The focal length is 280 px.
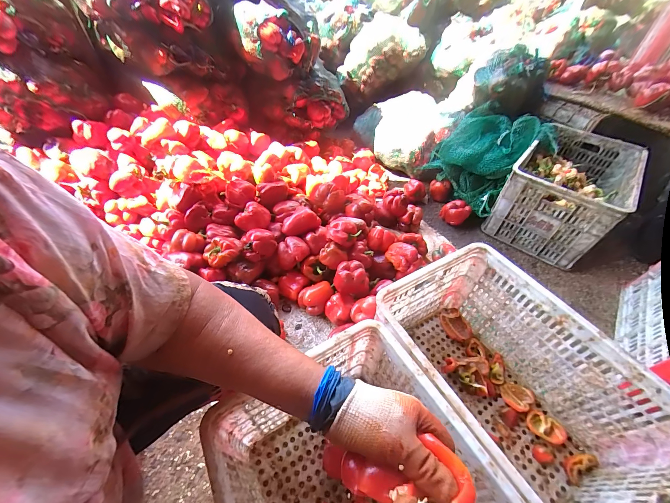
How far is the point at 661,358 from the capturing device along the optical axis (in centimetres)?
67.7

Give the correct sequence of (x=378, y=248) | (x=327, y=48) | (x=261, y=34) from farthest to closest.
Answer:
(x=327, y=48), (x=261, y=34), (x=378, y=248)

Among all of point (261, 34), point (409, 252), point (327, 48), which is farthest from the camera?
point (327, 48)

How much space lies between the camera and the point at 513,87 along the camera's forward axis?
46.97 inches

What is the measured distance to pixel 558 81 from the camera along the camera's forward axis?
1.351 meters

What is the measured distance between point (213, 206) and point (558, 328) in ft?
3.265

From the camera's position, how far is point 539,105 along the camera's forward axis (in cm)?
125.0

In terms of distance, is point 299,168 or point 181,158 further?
point 299,168

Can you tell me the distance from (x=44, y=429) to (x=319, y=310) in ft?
2.315

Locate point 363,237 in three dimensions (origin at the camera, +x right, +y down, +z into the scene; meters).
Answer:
(0.095, -0.047, 0.957)

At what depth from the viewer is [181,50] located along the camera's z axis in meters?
1.026

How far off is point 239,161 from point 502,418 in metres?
1.074

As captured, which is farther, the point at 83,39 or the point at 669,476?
the point at 83,39

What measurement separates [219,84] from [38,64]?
552 millimetres

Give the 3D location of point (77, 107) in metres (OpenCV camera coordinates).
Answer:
(-0.873, -0.488, 0.956)

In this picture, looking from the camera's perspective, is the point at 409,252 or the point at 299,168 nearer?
the point at 409,252

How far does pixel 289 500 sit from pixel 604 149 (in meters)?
1.592

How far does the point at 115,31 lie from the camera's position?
3.155 feet

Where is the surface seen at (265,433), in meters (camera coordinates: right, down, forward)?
(-0.159, 0.415, 0.643)

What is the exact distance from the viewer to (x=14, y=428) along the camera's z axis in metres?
0.158

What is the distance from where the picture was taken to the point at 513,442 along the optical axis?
2.186 feet

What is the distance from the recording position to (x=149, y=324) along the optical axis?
9.94 inches

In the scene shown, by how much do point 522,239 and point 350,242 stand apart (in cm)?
69.6
